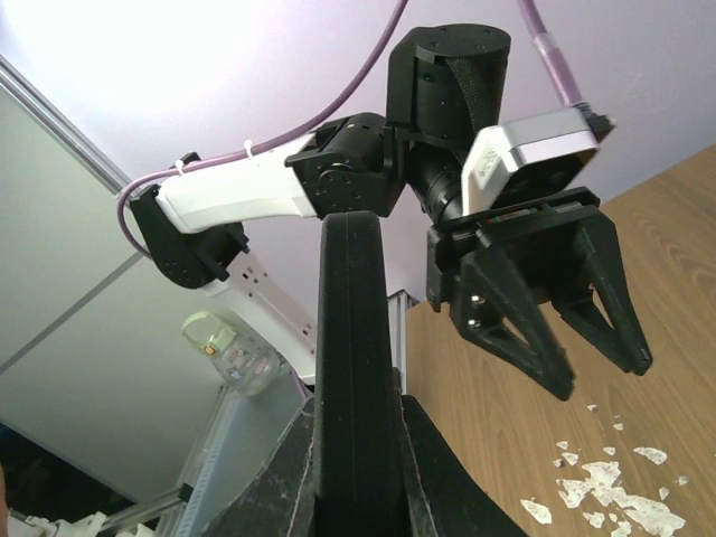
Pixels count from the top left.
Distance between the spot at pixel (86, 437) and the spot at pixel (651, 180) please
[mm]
about 1546 millimetres
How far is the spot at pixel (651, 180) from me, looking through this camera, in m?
about 0.674 metres
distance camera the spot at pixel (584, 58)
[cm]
about 65.3 centimetres
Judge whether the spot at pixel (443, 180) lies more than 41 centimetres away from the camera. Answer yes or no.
no
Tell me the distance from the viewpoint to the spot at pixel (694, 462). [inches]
about 14.9 inches
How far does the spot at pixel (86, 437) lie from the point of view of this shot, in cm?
about 129.0 centimetres
